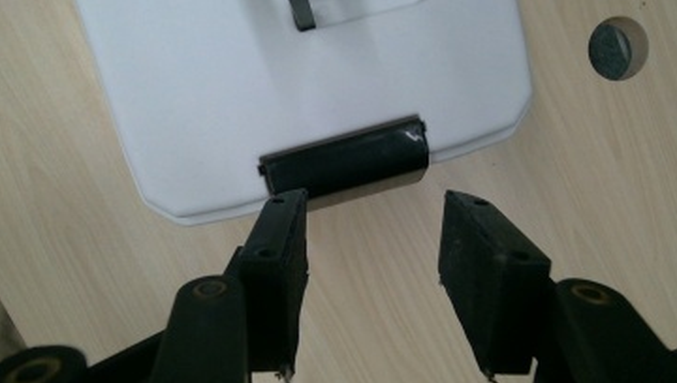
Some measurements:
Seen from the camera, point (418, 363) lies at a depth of 33.2 centimeters.
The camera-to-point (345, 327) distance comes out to 32.5 centimeters.
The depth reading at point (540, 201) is 32.7 centimeters.
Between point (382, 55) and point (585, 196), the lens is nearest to point (382, 55).
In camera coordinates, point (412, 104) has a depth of 17.2 centimeters.
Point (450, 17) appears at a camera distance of 17.3 centimeters.
